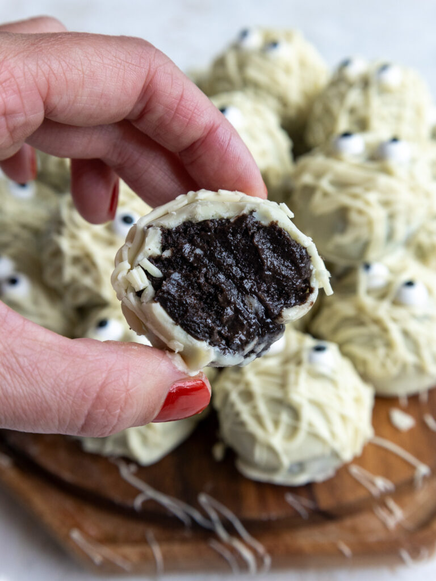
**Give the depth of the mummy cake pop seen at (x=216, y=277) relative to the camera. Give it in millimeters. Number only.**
165

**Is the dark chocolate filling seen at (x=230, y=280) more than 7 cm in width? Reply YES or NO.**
NO.

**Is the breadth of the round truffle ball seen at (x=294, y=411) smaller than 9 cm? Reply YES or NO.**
YES.

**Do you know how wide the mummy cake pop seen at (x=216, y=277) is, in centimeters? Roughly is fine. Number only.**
4

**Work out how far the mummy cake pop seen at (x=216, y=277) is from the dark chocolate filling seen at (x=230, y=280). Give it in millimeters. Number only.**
3

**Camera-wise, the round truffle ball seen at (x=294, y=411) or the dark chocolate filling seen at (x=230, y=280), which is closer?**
dark chocolate filling

